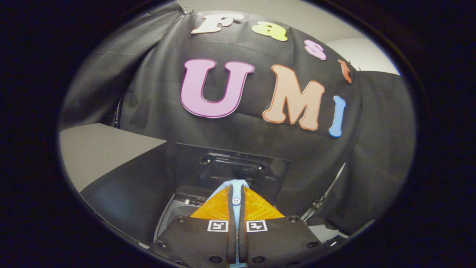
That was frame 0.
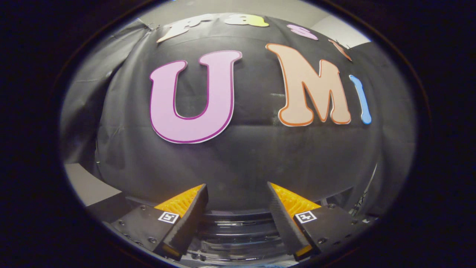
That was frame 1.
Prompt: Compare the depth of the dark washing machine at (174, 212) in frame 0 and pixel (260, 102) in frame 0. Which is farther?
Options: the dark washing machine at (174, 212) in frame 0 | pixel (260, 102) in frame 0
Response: pixel (260, 102) in frame 0

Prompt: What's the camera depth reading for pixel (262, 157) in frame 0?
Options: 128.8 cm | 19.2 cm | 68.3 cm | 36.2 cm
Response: 36.2 cm

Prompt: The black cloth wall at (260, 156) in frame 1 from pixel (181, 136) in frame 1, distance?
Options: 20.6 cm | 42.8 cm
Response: 20.6 cm

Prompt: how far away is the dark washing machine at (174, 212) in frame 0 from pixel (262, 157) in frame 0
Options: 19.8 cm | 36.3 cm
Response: 36.3 cm

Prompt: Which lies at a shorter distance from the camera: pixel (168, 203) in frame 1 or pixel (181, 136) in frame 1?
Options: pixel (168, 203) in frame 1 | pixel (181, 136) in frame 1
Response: pixel (168, 203) in frame 1

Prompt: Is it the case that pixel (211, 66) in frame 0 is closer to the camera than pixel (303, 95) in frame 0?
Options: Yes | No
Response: Yes

